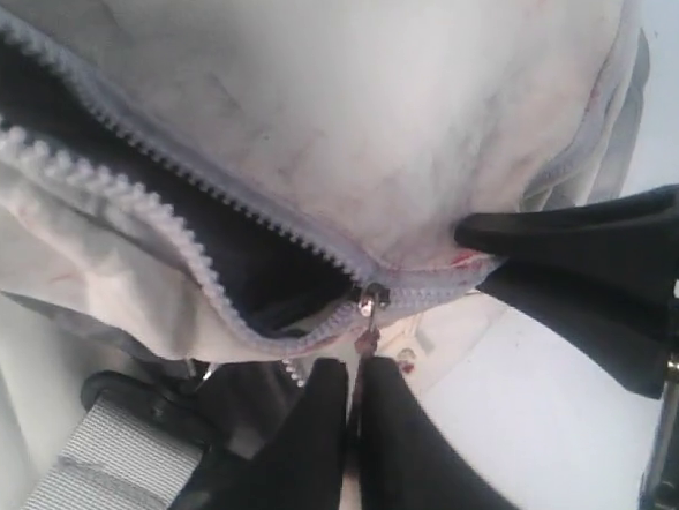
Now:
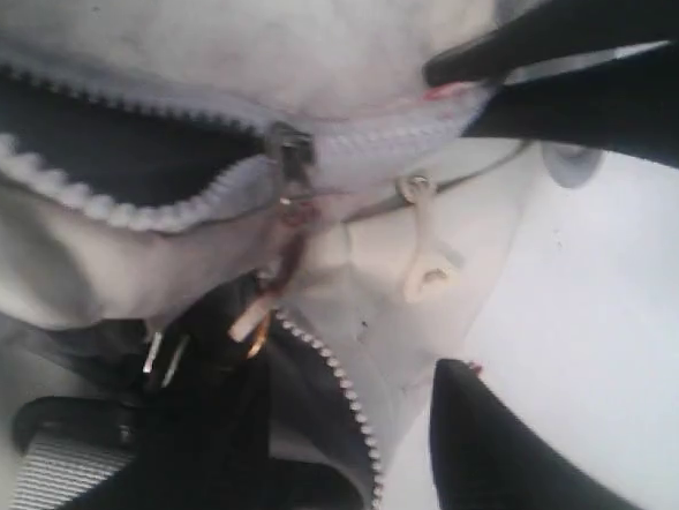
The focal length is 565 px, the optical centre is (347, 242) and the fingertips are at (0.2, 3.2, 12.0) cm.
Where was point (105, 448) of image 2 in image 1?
[140, 418]
